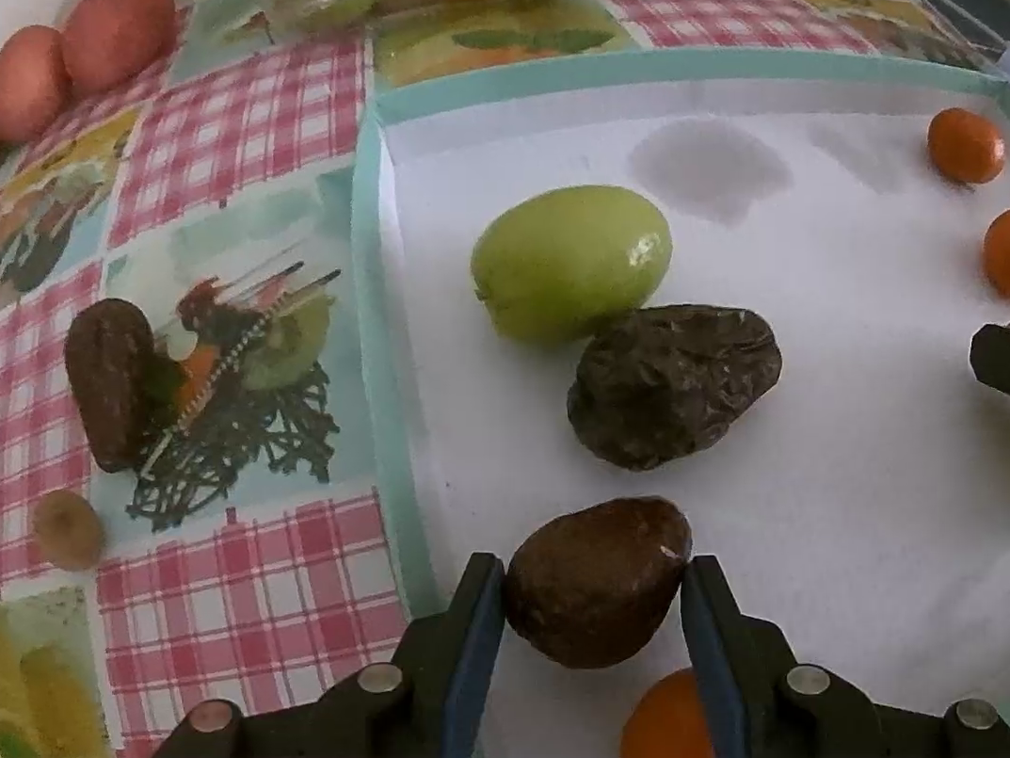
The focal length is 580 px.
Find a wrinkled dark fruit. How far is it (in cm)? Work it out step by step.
Position in the image: (676, 386)
Endpoints: (646, 308), (698, 451)
Apparent span = √((698 - 646)² + (451 - 308)²) = 152 px
Real span ≈ 3.4 cm
Distance from the camera = focal length × real span / apparent span = 580 × 3.4 / 152 = 13.0 cm
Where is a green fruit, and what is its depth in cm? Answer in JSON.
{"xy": [572, 261], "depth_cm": 12.9}
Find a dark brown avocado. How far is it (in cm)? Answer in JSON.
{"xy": [598, 581], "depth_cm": 10.7}
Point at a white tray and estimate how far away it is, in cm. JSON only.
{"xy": [765, 75], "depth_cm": 18.1}
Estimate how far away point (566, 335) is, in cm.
13.9
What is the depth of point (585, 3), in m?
0.231
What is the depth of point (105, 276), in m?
0.163
